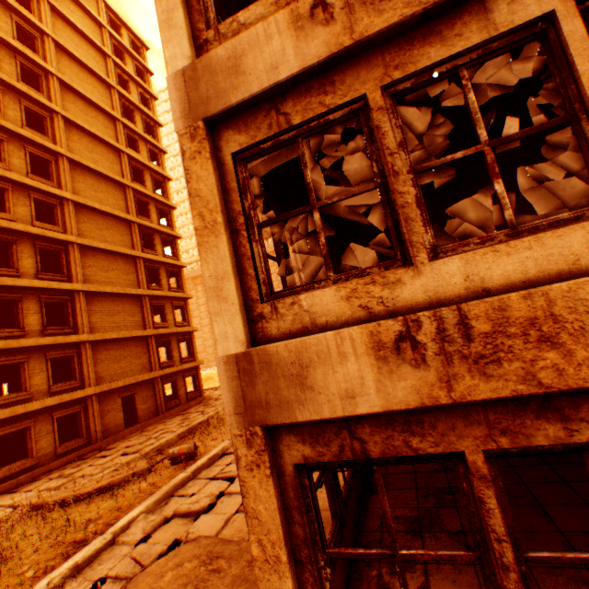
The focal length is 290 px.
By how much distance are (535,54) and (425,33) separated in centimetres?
205

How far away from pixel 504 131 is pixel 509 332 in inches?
182

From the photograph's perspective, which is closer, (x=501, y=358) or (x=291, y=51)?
(x=501, y=358)

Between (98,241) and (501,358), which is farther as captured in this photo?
(98,241)

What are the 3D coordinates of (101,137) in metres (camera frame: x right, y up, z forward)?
(-14.52, 11.81, 22.17)

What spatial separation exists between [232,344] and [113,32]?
37.1 m

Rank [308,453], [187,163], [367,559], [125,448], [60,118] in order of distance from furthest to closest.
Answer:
[60,118] → [125,448] → [367,559] → [187,163] → [308,453]

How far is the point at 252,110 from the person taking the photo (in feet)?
9.61

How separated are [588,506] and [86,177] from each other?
27.2 meters

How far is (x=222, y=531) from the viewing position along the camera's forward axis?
580 cm

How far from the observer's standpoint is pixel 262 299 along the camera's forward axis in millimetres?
2816

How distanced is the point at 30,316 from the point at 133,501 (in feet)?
42.5

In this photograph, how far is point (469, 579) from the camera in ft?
10.9

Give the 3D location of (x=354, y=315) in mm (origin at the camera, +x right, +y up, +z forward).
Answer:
(511, -175, 2494)

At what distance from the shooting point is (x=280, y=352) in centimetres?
256

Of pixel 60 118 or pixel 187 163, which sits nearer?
pixel 187 163

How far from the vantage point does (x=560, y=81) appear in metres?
2.19

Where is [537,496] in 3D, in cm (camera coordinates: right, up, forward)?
(362, -301, 439)

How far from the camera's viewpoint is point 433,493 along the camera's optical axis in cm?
498

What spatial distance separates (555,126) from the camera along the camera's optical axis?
2.19 metres

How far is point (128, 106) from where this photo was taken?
26.3m

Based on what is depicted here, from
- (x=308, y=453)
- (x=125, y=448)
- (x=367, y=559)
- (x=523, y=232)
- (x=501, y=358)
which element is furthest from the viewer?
(x=125, y=448)

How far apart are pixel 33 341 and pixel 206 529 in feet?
48.3
